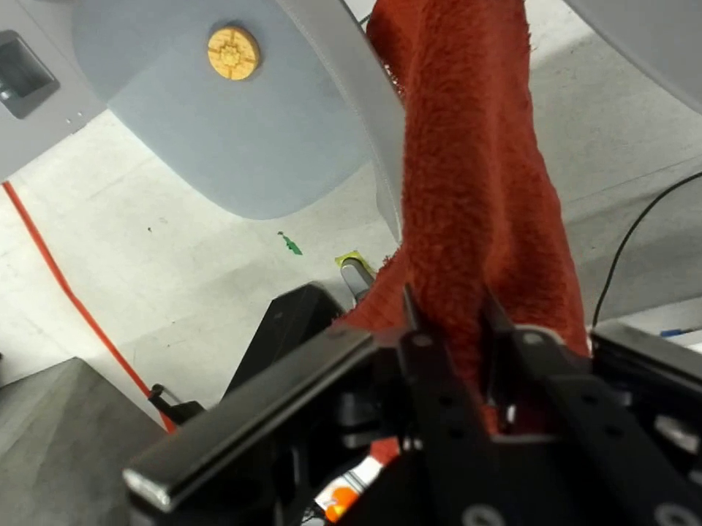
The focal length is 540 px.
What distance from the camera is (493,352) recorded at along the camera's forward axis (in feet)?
0.443

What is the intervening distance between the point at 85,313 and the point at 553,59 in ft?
5.865

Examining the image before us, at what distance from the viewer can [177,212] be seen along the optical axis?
5.259 ft

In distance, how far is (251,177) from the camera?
905 mm

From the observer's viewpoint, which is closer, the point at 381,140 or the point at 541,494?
the point at 541,494

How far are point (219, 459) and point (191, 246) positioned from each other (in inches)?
65.23

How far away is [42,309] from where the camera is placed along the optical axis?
6.737 feet

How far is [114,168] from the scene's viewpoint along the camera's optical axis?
154.9 centimetres

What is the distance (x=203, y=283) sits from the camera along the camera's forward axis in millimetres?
1760

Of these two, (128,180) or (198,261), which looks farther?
(198,261)

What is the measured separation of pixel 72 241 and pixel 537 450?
76.41 inches

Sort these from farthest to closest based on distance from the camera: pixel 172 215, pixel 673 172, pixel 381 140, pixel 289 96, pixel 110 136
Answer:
1. pixel 172 215
2. pixel 110 136
3. pixel 673 172
4. pixel 289 96
5. pixel 381 140

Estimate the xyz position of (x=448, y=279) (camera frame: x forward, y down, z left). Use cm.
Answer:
(14.7, 0.5, -2.7)

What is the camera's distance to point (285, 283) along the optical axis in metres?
1.673

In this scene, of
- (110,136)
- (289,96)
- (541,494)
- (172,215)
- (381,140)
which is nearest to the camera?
(541,494)

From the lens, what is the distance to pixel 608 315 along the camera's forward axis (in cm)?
143.6

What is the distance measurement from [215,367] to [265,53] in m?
1.482

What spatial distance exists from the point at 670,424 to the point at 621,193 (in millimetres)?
1253

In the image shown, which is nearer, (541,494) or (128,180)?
(541,494)

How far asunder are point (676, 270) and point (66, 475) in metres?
2.122

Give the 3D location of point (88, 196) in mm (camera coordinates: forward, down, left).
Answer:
(1640, -204, 798)

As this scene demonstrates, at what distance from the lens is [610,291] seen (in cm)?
138.9

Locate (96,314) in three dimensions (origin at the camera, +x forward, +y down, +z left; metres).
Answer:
(2.002, 0.191, 0.942)
